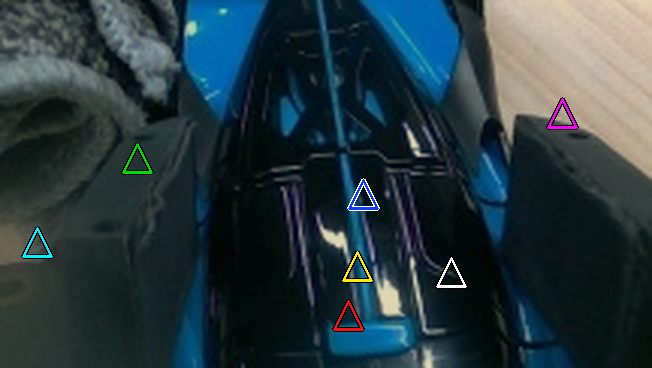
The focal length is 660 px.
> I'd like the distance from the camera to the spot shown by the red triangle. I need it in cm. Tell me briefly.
The camera is 7.7 centimeters from the spot shown by the red triangle.
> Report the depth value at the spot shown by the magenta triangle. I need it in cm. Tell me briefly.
Around 14.8 centimeters.
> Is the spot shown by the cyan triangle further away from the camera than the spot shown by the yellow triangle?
Yes.
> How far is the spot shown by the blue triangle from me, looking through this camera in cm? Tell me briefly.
Depth: 8.4 centimeters.
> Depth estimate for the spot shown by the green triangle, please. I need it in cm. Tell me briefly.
8.1 centimeters from the camera.
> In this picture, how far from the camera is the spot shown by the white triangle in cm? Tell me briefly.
Close to 8.1 centimeters.
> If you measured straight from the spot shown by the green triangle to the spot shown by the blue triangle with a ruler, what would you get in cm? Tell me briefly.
Estimated: 2.9 centimeters.
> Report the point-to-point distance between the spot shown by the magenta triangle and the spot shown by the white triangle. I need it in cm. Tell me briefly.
8.2 centimeters
